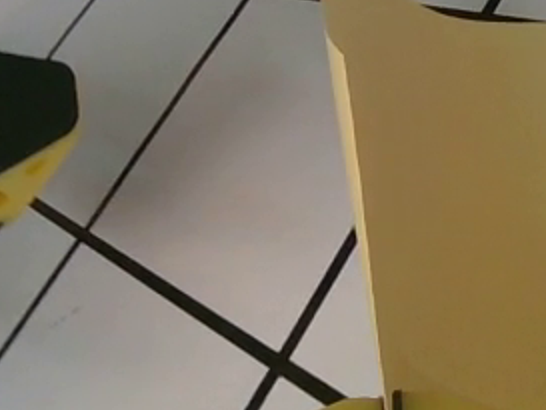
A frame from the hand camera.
Q: please estimate depth for the point at (313, 119)
A: approximately 219 millimeters
Q: does the point at (117, 169) sit closer to the lens than the point at (511, 43) does
Write 1 for yes and 0 for no.
A: 0
Q: quick check: the point at (195, 359) or the point at (209, 15) closer to cam?
A: the point at (195, 359)
Q: Check if the point at (125, 47) is closer to camera than the point at (349, 319). Write 1 for yes and 0 for no.
A: 0
Q: What is the Euclidean distance between the point at (195, 359) and the point at (313, 119)?
A: approximately 71 millimeters
